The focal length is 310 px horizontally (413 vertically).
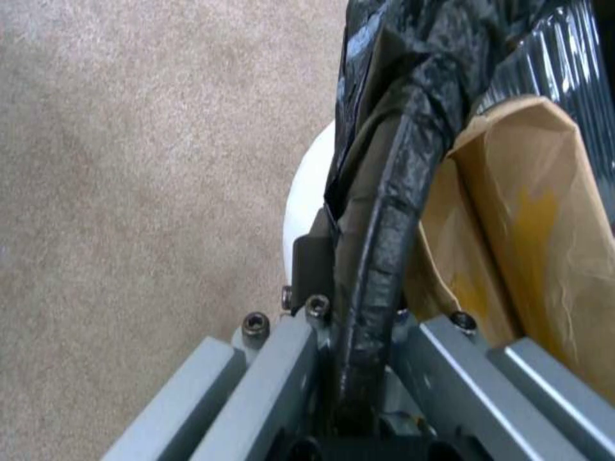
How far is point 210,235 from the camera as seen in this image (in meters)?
0.46

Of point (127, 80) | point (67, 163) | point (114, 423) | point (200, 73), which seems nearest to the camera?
point (114, 423)

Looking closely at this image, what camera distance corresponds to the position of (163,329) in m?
0.40

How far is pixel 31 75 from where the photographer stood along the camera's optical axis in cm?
42.9

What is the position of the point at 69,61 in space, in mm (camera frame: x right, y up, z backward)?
(-348, 181, -454)

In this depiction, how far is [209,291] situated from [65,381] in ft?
0.58

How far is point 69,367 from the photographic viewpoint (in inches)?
14.04

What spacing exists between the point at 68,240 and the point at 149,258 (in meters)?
0.10

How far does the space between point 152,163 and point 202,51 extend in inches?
7.46

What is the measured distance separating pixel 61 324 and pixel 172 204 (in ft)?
0.56

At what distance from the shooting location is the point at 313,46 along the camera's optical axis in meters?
0.66

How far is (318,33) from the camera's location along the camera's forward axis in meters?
0.68

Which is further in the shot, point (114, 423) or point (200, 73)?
point (200, 73)

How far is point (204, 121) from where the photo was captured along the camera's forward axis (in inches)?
20.15

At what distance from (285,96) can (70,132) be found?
340mm

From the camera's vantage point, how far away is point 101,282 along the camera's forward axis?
391 millimetres

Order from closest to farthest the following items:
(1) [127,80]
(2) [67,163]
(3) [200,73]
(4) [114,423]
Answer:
(4) [114,423]
(2) [67,163]
(1) [127,80]
(3) [200,73]

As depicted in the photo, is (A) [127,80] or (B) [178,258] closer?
(B) [178,258]

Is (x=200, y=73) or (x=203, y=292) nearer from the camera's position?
(x=203, y=292)

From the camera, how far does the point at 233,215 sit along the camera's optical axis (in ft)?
1.59

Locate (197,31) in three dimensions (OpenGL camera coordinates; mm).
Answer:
(-195, 262, -555)

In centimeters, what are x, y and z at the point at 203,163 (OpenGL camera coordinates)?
(-16.3, 7.5, -49.0)

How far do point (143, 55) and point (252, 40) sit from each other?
19.7cm
